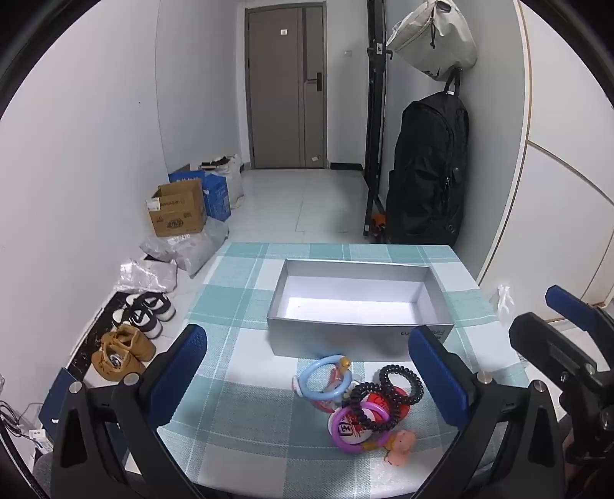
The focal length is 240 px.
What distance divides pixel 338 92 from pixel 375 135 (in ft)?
4.957

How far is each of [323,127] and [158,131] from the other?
1.704 meters

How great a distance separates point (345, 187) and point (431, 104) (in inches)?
60.61

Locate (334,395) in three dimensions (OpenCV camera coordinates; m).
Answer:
(0.023, 0.112, 0.175)

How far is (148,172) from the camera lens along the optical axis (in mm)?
960

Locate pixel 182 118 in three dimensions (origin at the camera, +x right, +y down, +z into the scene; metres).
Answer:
(-0.798, -0.917, 1.161)

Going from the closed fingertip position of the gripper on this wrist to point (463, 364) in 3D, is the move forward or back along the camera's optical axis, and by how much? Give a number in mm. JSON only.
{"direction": "back", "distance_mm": 61}

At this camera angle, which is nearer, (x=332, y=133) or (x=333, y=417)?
(x=333, y=417)

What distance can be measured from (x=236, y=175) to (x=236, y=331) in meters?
1.487

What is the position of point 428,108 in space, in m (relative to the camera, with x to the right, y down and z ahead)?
(0.286, -0.359, 0.414)

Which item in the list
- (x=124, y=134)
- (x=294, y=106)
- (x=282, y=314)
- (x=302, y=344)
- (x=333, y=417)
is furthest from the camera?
(x=294, y=106)

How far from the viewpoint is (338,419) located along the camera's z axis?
0.169m

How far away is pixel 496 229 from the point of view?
1.237ft

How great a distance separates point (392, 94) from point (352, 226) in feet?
2.728

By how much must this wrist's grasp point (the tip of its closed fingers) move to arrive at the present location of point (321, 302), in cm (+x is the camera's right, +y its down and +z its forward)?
(2.0, 1.8, 17.6)

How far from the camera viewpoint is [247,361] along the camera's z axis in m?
0.233

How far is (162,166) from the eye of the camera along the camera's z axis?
1072 millimetres

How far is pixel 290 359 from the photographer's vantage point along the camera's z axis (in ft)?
0.781

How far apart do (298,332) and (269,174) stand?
2.317 m

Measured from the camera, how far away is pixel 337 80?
184.5cm

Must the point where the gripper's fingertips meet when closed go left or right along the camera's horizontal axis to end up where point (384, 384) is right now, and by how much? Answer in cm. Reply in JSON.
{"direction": "right", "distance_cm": 7.2}

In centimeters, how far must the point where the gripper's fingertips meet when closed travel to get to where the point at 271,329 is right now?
9.5

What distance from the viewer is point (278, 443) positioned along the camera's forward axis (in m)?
0.160

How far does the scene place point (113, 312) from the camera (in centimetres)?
72.5

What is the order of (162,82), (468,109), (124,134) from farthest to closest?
1. (162,82)
2. (124,134)
3. (468,109)

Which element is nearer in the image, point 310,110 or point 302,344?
point 302,344

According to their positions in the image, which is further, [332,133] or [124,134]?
[332,133]
